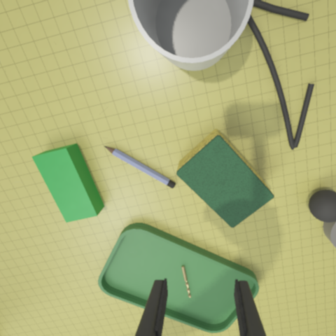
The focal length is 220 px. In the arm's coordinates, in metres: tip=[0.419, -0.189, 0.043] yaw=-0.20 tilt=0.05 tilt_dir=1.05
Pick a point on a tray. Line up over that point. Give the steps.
Tray: at (166, 262)
Where the gripper would land: (199, 190)
Gap right in the image ≈ -0.046 m
Gap up in the image ≈ -0.134 m
Image right, in the arm's axes = (cos(yaw), sin(yaw)) = (cos(-0.20), sin(-0.20)) = (0.980, -0.199)
Image up, in the arm's axes = (-sin(yaw), cos(yaw)) = (0.199, 0.980)
Move = gap right * image right + gap up * image up = -0.046 * (0.980, -0.199) + (-0.134) * (0.199, 0.980) = (-0.072, -0.122) m
New position = tip + move = (0.419, -0.189) + (-0.072, -0.122) = (0.347, -0.311) m
Distance to move = sqrt((-0.072)^2 + (-0.122)^2) = 0.142 m
Lined up already (within 0.02 m)? 0.142 >= 0.02, so no
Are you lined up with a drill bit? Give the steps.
Drill bit: at (186, 280)
Where the gripper would land: (199, 190)
Gap right in the image ≈ -0.020 m
Gap up in the image ≈ -0.163 m
Image right, in the arm's axes = (cos(yaw), sin(yaw)) = (cos(-0.20), sin(-0.20)) = (0.980, -0.199)
Image up, in the arm's axes = (-sin(yaw), cos(yaw)) = (0.199, 0.980)
Move = gap right * image right + gap up * image up = -0.020 * (0.980, -0.199) + (-0.163) * (0.199, 0.980) = (-0.052, -0.156) m
New position = tip + move = (0.419, -0.189) + (-0.052, -0.156) = (0.367, -0.345) m
Distance to move = sqrt((-0.052)^2 + (-0.156)^2) = 0.164 m
Lined up (within 0.02 m)? 0.164 >= 0.02, so no
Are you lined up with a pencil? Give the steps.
Pencil: at (141, 166)
Where the gripper would land: (199, 190)
Gap right in the image ≈ -0.069 m
Gap up in the image ≈ 0.016 m
Image right, in the arm's axes = (cos(yaw), sin(yaw)) = (cos(-0.20), sin(-0.20)) = (0.980, -0.199)
Image up, in the arm's axes = (-sin(yaw), cos(yaw)) = (0.199, 0.980)
Move = gap right * image right + gap up * image up = -0.069 * (0.980, -0.199) + 0.016 * (0.199, 0.980) = (-0.064, 0.029) m
New position = tip + move = (0.419, -0.189) + (-0.064, 0.029) = (0.355, -0.160) m
Distance to move = sqrt((-0.064)^2 + 0.029^2) = 0.070 m
Lined up (within 0.02 m)? 0.070 >= 0.02, so no
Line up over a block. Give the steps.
Block: at (69, 182)
Where the gripper would land: (199, 190)
Gap right in the image ≈ -0.149 m
Gap up in the image ≈ 0.002 m
Image right, in the arm's axes = (cos(yaw), sin(yaw)) = (cos(-0.20), sin(-0.20)) = (0.980, -0.199)
Image up, in the arm's axes = (-sin(yaw), cos(yaw)) = (0.199, 0.980)
Move = gap right * image right + gap up * image up = -0.149 * (0.980, -0.199) + 0.002 * (0.199, 0.980) = (-0.146, 0.032) m
New position = tip + move = (0.419, -0.189) + (-0.146, 0.032) = (0.273, -0.157) m
Distance to move = sqrt((-0.146)^2 + 0.032^2) = 0.149 m
Lined up already (within 0.02 m)? 0.149 >= 0.02, so no
